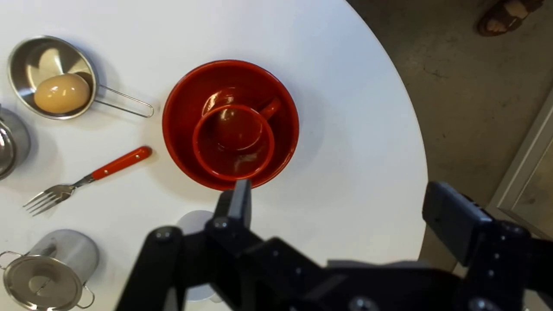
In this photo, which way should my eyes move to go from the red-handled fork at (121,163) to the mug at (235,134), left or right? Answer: right
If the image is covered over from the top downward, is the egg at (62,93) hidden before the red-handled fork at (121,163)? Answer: yes
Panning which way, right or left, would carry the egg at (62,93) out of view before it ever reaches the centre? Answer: right
